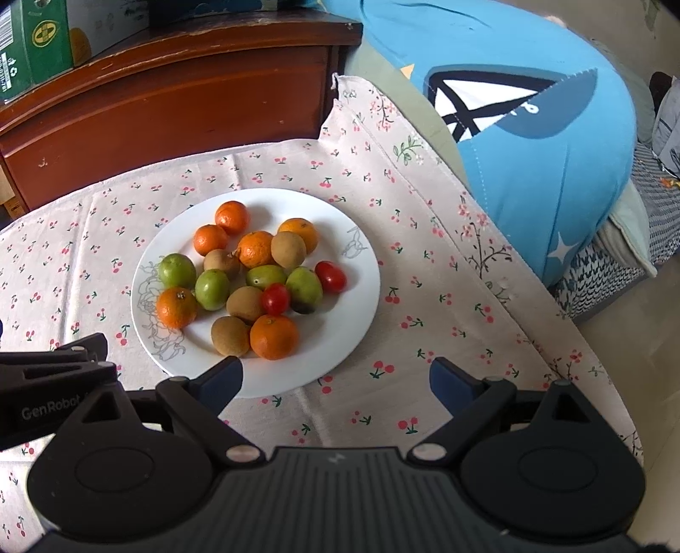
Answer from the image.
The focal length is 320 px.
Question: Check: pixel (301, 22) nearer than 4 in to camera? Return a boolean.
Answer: false

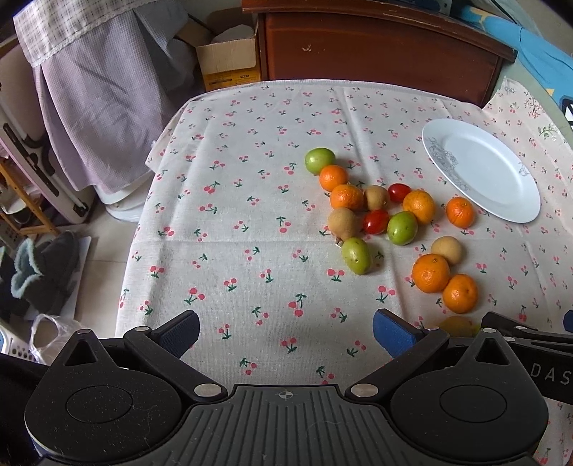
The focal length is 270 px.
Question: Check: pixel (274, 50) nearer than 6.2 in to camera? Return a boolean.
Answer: false

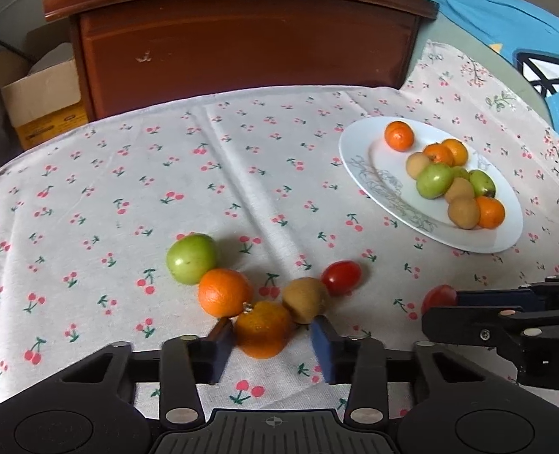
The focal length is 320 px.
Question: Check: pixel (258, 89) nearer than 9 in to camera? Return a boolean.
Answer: false

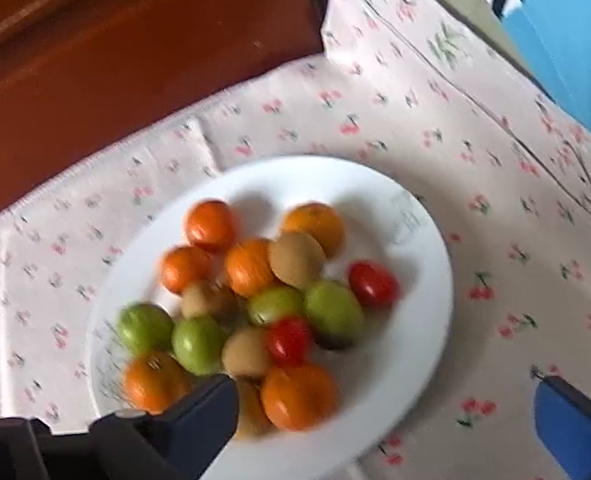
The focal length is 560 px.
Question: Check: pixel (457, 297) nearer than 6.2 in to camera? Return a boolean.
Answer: false

